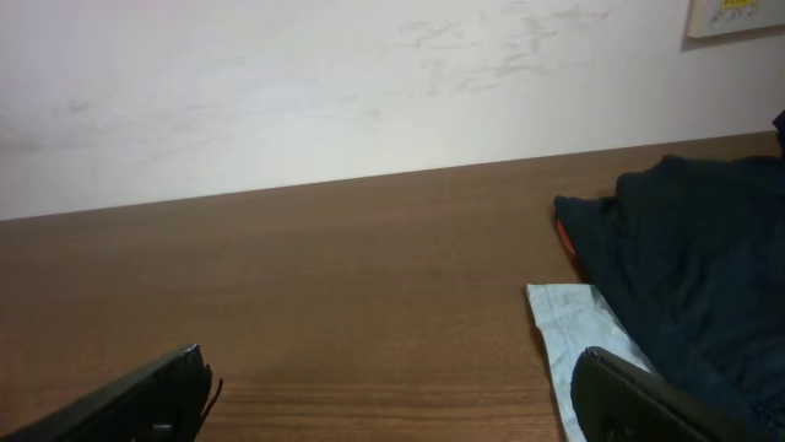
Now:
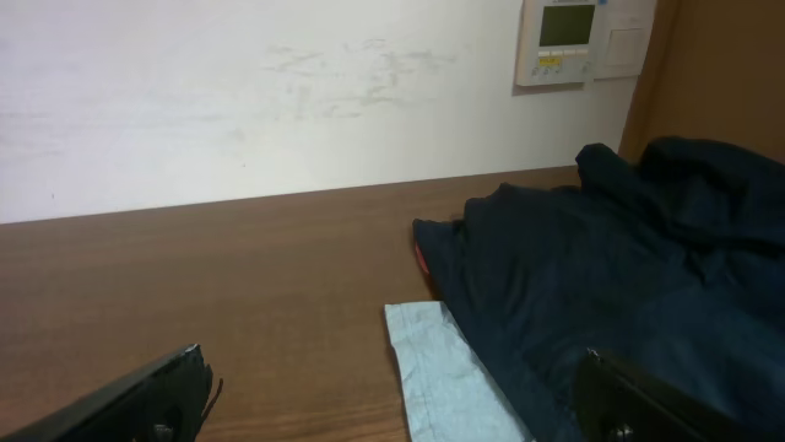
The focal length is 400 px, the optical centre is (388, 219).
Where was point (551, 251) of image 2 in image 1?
[740, 233]
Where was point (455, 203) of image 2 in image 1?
[607, 178]
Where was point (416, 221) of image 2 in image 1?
[558, 198]
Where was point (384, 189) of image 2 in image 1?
[520, 165]
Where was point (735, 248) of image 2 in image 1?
out of view
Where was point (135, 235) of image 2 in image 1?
[287, 209]
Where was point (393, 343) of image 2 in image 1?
[538, 324]
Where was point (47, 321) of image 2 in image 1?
[225, 279]
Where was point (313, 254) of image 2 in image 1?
[448, 230]
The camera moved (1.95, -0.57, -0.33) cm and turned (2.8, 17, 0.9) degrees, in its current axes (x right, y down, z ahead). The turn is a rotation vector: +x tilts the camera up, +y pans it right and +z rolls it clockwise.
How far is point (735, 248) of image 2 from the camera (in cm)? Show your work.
In image 1: out of view, so can't triangulate
Estimated depth ~ 32.9 cm
